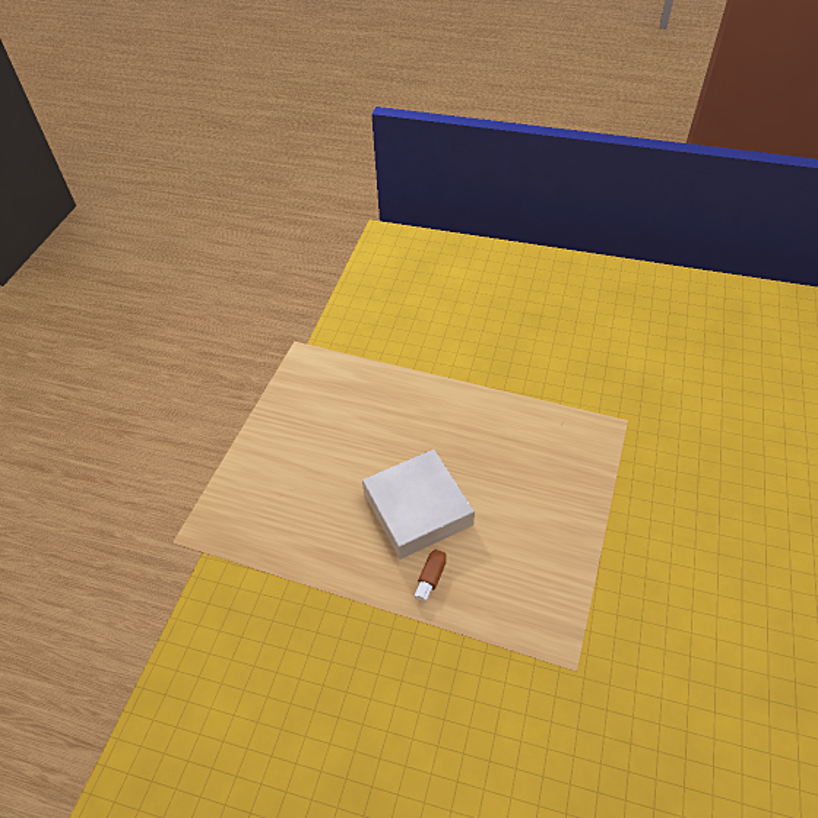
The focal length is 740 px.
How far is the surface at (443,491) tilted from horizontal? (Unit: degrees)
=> 0
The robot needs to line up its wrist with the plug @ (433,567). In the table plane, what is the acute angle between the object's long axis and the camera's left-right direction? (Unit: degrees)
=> 68
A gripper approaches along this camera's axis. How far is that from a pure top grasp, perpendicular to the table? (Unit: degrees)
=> 39
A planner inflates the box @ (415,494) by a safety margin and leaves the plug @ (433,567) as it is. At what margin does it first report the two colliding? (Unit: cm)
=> 1.0
